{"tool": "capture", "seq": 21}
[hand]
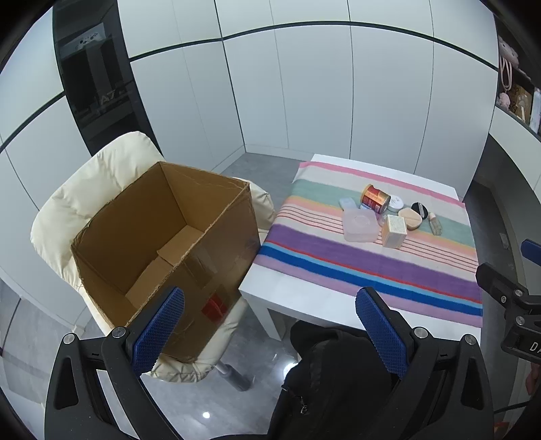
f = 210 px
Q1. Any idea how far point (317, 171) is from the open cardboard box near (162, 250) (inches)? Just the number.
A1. 20.3

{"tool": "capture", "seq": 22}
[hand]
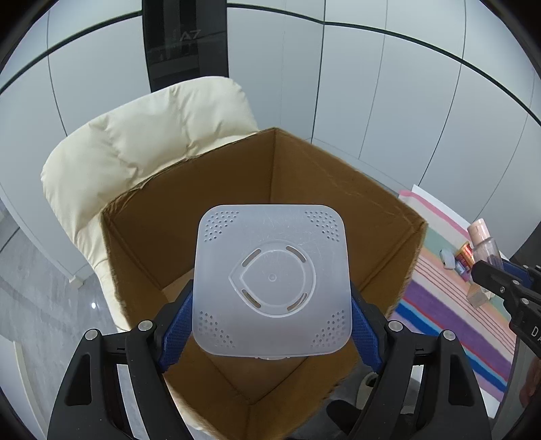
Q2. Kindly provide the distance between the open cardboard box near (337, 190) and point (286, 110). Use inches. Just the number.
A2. 44.2

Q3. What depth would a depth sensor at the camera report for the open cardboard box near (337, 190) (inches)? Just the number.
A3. 11.5

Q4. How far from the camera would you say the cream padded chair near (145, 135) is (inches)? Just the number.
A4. 13.4

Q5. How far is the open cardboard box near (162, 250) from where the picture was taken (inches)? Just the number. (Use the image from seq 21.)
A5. 20.2

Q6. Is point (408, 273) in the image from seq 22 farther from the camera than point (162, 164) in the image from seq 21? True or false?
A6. False

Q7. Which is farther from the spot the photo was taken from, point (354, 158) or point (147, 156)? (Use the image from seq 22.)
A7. point (354, 158)

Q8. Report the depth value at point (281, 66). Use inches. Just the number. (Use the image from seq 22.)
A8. 35.9

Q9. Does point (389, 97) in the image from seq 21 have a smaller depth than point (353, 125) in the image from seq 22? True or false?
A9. True

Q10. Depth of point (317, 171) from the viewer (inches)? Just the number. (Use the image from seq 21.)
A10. 24.6

